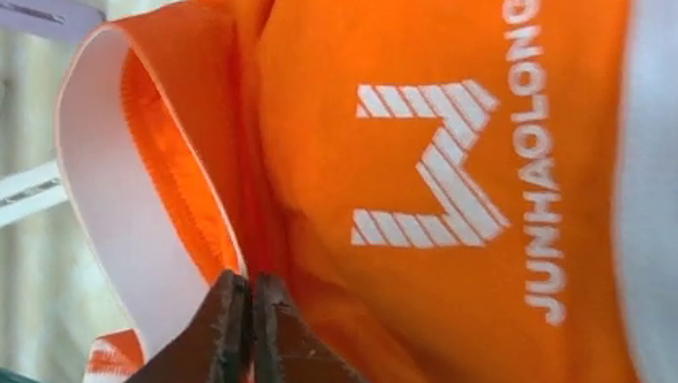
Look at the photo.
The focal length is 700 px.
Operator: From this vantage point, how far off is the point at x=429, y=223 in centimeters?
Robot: 14.4
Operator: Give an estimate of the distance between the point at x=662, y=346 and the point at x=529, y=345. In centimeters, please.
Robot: 2.3
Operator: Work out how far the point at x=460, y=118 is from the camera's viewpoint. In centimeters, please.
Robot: 14.0
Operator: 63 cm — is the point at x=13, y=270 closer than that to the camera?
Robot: Yes.
